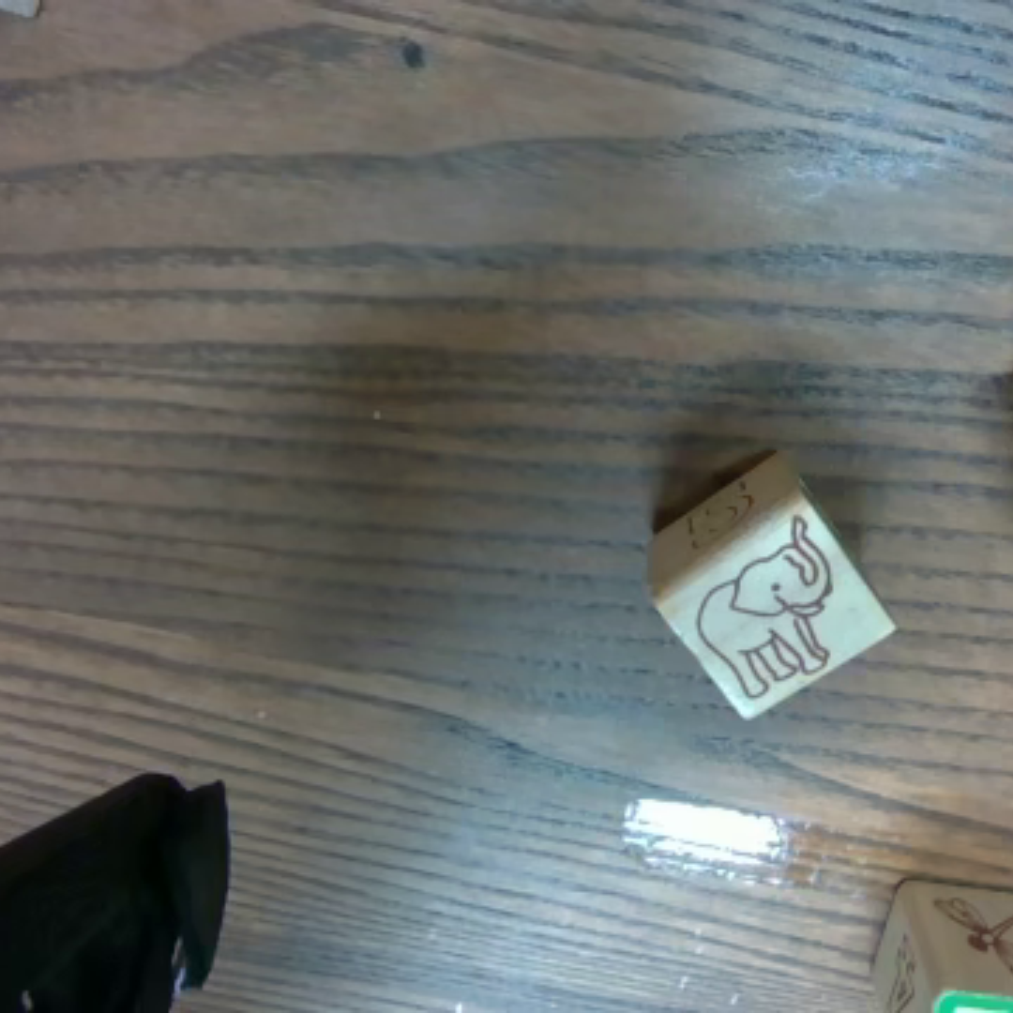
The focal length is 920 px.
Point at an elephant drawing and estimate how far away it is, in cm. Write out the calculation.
Position in the image: (758, 609)
Endpoints: (725, 659), (829, 578)
Span in the image = √((829 - 725)² + (659 - 578)²) = 132 px
True span ≈ 2.2 cm
Depth = focal length · true span / span in the image = 920 · 2.2 / 132 = 15.3 cm
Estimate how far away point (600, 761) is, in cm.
19.4
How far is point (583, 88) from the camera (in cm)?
15.5
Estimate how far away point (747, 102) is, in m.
0.155
